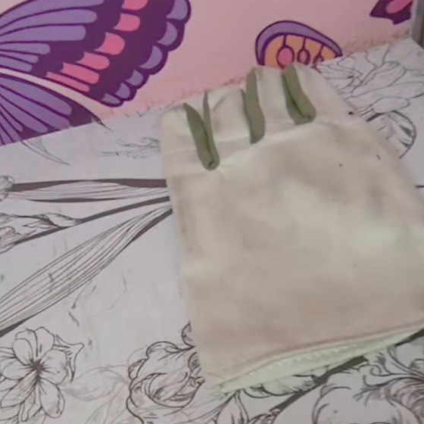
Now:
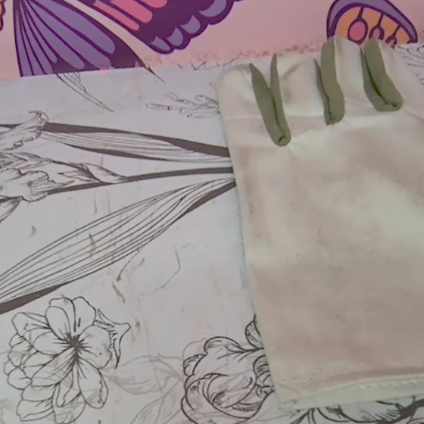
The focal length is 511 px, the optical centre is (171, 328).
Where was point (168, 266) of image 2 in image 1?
[116, 289]
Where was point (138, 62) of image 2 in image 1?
[93, 118]
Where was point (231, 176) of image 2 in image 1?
[169, 203]
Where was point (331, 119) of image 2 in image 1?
[254, 139]
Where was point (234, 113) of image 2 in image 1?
[171, 148]
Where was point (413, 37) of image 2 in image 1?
[337, 52]
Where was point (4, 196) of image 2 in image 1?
out of view
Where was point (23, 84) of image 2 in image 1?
out of view
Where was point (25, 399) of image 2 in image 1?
out of view
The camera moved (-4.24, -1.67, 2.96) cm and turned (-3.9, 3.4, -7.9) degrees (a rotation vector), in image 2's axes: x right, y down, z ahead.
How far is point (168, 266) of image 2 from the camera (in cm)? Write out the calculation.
In image 1: (116, 289)
Lens distortion: small
Without the rotation = (116, 289) rotated by (3.9, -3.4, 7.9) degrees = (93, 244)
Disparity in x = 93 - 168 = -75 px
Pixels from centre = 93 - 171 = -78 px
Depth = (focal length * move right - pixels from centre * move ahead) / disparity = (511 * (-4.24) - (-78) * 2.96) / (-75) = (-2166.64 - (-230.88)) / (-75) = -1935.76 / (-75) = 25.8 cm
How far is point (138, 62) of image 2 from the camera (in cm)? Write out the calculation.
In image 1: (93, 118)
Lens distortion: small, but non-square pixels can throw off triangulation
Estimated depth: about 40.9 cm
